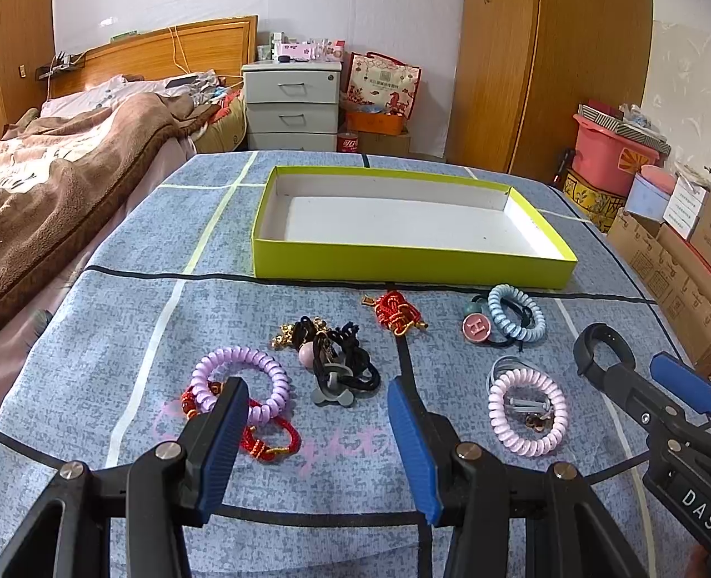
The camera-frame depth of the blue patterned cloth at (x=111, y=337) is 17.9cm.
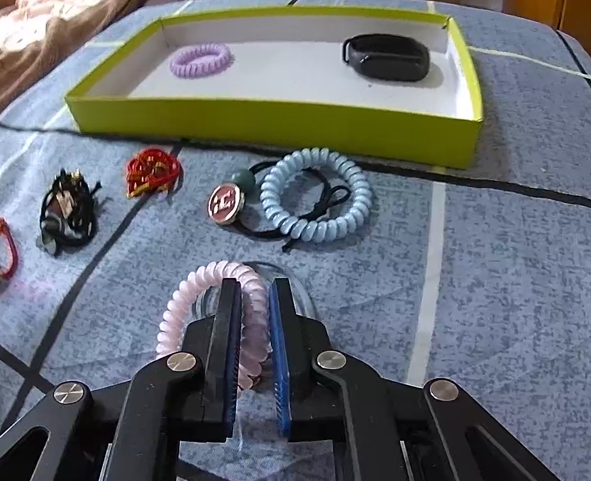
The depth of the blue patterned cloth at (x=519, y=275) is 14.2cm.
